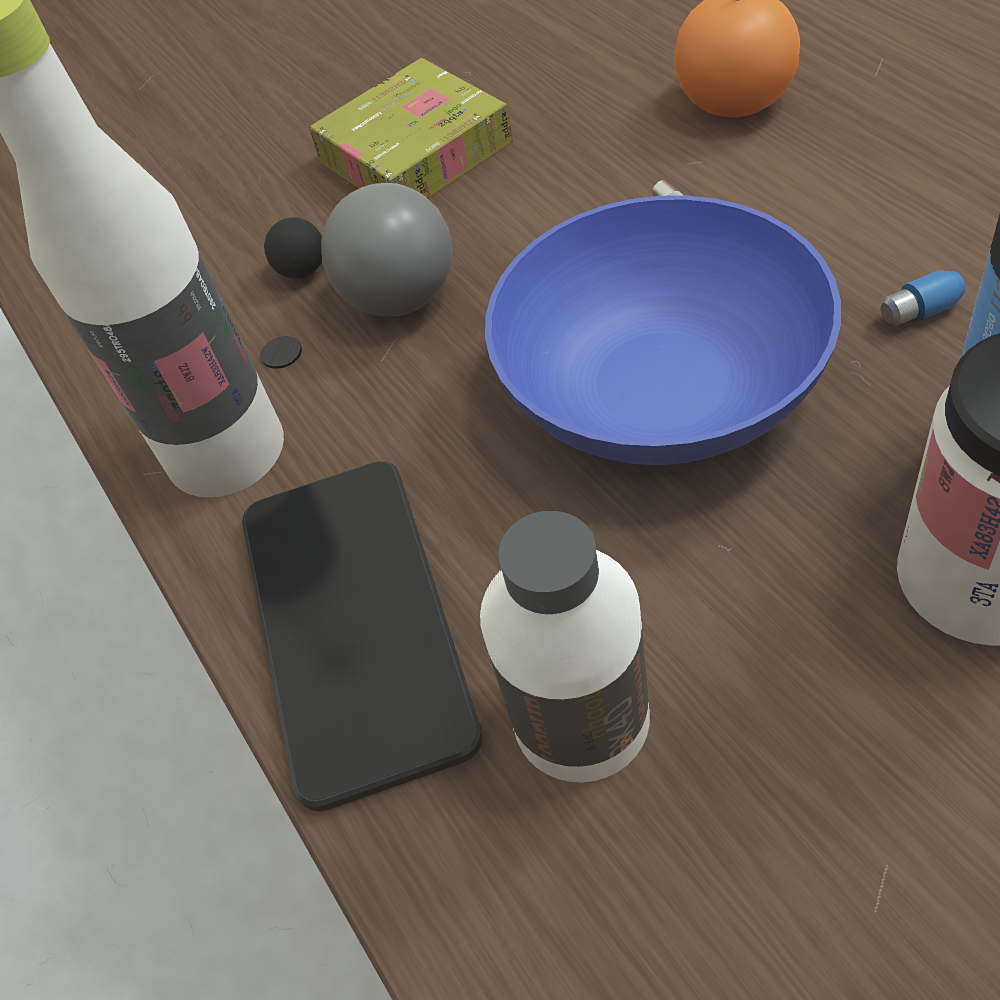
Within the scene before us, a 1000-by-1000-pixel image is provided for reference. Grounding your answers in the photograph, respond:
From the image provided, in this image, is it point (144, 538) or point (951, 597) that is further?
point (144, 538)

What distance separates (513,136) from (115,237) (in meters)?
0.32

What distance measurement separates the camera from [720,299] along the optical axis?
0.54 meters

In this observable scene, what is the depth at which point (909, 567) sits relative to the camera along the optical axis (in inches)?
16.58

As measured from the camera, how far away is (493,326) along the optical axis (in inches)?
19.63

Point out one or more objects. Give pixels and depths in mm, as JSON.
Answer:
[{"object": "bottle", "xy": [130, 276], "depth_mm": 420}, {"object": "ball", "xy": [386, 249], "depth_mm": 531}]

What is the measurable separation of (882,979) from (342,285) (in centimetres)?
38.2

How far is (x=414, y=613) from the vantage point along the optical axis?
0.46m

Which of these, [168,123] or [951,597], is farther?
[168,123]

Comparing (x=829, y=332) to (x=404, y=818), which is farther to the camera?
(x=829, y=332)

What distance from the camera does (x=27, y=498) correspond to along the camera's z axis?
140.9cm

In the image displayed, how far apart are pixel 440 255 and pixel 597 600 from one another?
0.26m

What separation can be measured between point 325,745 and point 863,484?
9.91 inches

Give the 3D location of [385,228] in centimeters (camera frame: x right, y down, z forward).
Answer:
(-5.5, -13.1, 53.0)

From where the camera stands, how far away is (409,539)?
48.4 cm

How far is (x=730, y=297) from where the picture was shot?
535 millimetres

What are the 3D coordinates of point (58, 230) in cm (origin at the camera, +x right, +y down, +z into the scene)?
(-16.3, -10.0, 40.6)

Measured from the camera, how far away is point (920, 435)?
1.595 feet
